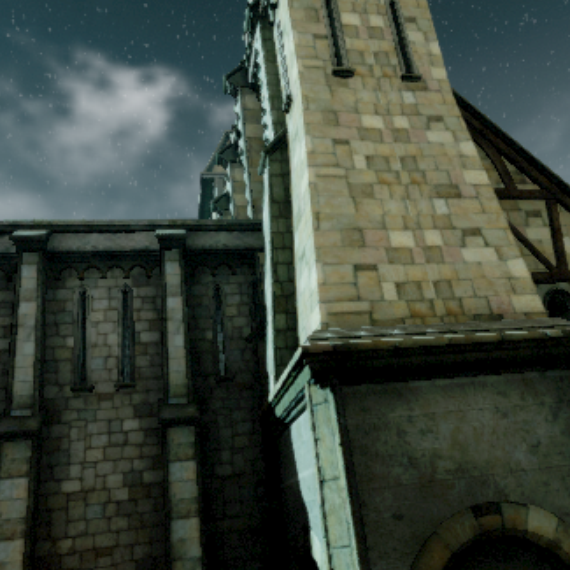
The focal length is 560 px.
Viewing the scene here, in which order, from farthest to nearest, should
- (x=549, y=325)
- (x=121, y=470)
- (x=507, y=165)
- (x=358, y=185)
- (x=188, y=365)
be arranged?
(x=507, y=165)
(x=188, y=365)
(x=121, y=470)
(x=358, y=185)
(x=549, y=325)

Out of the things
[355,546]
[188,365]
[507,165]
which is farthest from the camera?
[507,165]

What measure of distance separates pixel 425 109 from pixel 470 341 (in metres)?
5.78

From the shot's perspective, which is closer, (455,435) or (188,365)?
(455,435)

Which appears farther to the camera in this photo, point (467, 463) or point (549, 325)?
point (549, 325)

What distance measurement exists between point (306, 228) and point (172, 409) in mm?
5007

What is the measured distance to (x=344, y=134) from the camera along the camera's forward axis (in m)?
11.5

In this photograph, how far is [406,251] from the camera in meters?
10.3

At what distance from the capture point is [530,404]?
888 centimetres

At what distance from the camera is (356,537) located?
745cm

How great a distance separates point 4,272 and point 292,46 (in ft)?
27.9

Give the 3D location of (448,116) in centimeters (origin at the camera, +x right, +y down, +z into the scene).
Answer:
(357, -364, 1225)

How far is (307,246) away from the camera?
1053 centimetres

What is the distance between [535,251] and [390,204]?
537cm

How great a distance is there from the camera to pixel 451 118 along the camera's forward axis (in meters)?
12.2

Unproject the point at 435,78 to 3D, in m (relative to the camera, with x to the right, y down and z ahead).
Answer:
(3.42, -4.64, 12.74)

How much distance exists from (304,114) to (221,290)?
16.4 feet

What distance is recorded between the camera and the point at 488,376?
8963 mm

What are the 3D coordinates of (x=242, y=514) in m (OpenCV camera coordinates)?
(-0.90, 5.02, 12.05)

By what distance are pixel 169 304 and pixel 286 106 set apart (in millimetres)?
5340

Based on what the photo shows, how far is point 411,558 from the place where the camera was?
760 cm

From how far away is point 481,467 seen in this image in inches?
327
